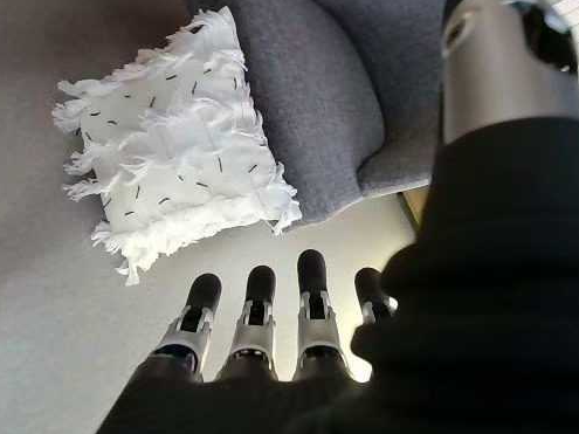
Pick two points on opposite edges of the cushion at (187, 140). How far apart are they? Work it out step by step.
True span: about 42.8 cm
Edge pixels: (66, 185), (260, 114)
Apparent span = sqrt((260 - 66)^2 + (185 - 114)^2) = 207 px
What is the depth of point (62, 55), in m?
0.825
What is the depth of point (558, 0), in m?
1.535
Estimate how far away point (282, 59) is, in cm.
75.4
